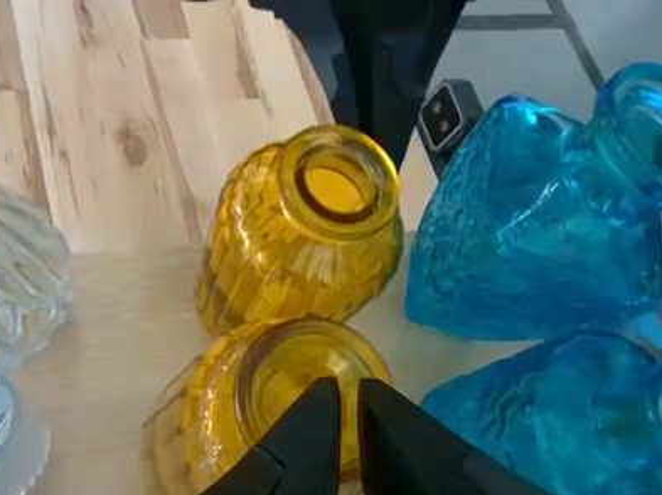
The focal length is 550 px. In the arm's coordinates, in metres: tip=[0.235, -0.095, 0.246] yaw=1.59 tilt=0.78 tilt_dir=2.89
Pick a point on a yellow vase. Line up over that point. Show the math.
Yellow vase: pixel (304, 251)
Spot straight below the gripper: (214, 492)
Gap right in the image ≈ -0.002 m
Gap up in the image ≈ 0.050 m
Image right, in the arm's axes = (cos(yaw), sin(yaw)) = (cos(1.59), sin(1.59)) = (-0.019, 1.000)
Image up, in the arm's axes = (-sin(yaw), cos(yaw)) = (-1.000, -0.019)
Move = gap right * image right + gap up * image up = -0.002 * (-0.019, 1.000) + 0.050 * (-1.000, -0.019) = (-0.050, -0.003) m
Goal = tip + move = (0.235, -0.095) + (-0.050, -0.003) = (0.185, -0.098) m
Distance to move = sqrt((-0.050)^2 + (-0.003)^2) = 0.050 m
Lined up already (within 0.02 m)? 0.050 >= 0.02, so no
